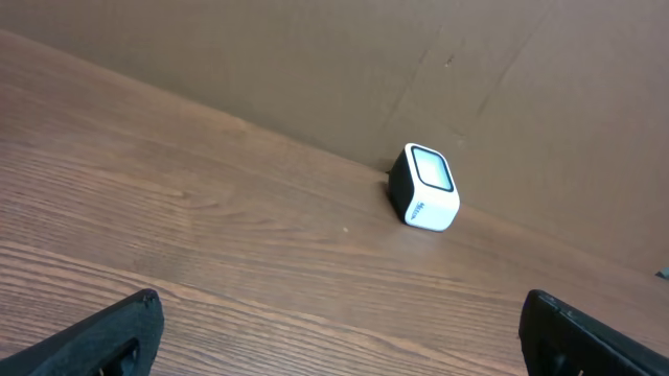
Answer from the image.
(1) Compare the depth of pixel column 437, row 89 and pixel column 159, row 115. Which is farther?
Solution: pixel column 437, row 89
(2) Compute the depth of pixel column 55, row 330 in camera coordinates. Give it in m.
Solution: 0.216
(3) Which is farther away in this picture, pixel column 624, row 157 or pixel column 296, row 251?
Solution: pixel column 624, row 157
(4) how far between pixel column 159, row 115 and pixel column 296, row 251
Give it in m.
Solution: 0.298
(5) Quick check: how far is pixel column 415, row 274 from pixel column 55, row 330? Give it in m.
Solution: 0.356
(6) Taking 0.73 metres as the threshold, is pixel column 415, row 274 beyond it from the camera?
Solution: No
(7) Judging from the image, how far is pixel column 624, row 157 from pixel column 437, row 89? Give it in m.
Solution: 0.426
